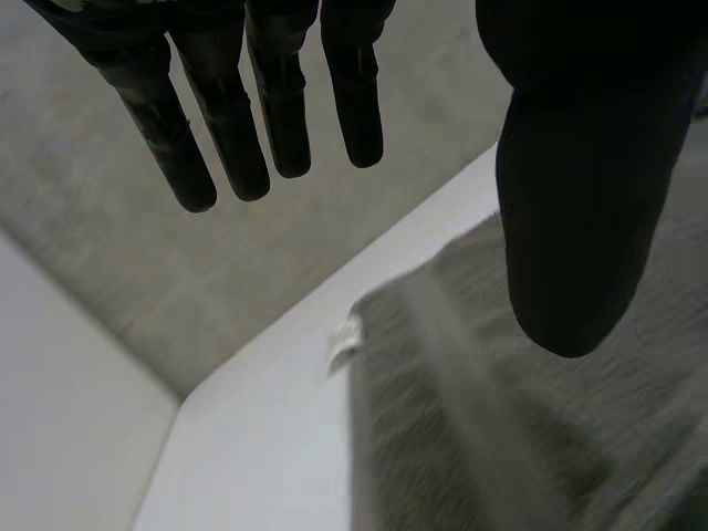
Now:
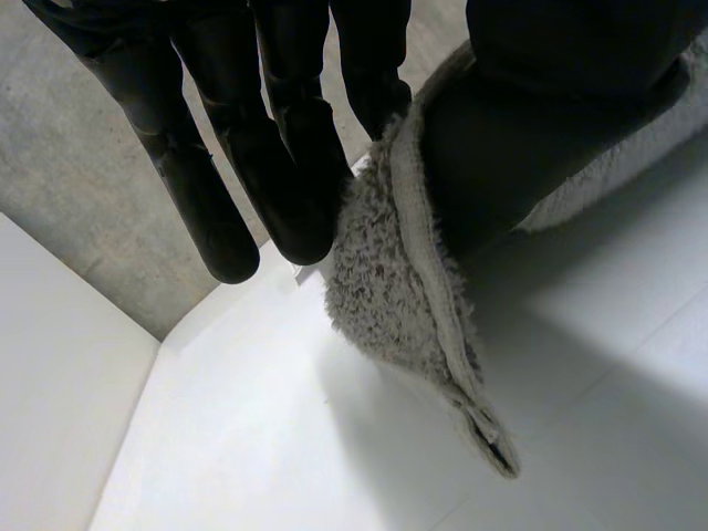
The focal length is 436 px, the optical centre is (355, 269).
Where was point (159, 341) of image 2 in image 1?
[181, 401]
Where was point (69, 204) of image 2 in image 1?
[109, 273]
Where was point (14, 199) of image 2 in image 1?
[64, 269]
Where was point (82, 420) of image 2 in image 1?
[107, 485]
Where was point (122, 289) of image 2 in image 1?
[149, 351]
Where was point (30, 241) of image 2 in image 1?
[73, 307]
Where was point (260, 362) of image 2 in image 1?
[269, 448]
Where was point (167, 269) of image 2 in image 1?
[192, 334]
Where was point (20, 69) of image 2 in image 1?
[81, 159]
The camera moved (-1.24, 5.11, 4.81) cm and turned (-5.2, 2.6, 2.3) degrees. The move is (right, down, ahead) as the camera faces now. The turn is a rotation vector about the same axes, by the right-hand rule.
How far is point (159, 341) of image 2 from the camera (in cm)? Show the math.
Match in image 1: (181, 401)
Lens distortion: small
Without the rotation = (181, 401) rotated by (5.2, -2.6, -2.3) degrees = (167, 368)
Shift in y = 368 - 341 = 27 px
Pixels from centre = 368 - 269 = 99 px
Depth = (focal length * move down - pixels from centre * move ahead) / shift = (436 * 5.11 - 99 * 4.81) / 27 = (2227.96 - 476.19) / 27 = 1751.77 / 27 = 64.9 cm
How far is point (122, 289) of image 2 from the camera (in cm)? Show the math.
Match in image 1: (149, 351)
Lens distortion: small
Without the rotation = (149, 351) rotated by (5.2, -2.6, -2.3) degrees = (130, 321)
Shift in y = 321 - 289 = 32 px
Pixels from centre = 321 - 269 = 52 px
Depth = (focal length * move down - pixels from centre * move ahead) / shift = (436 * 5.11 - 52 * 4.81) / 32 = (2227.96 - 250.12) / 32 = 1977.84 / 32 = 61.8 cm
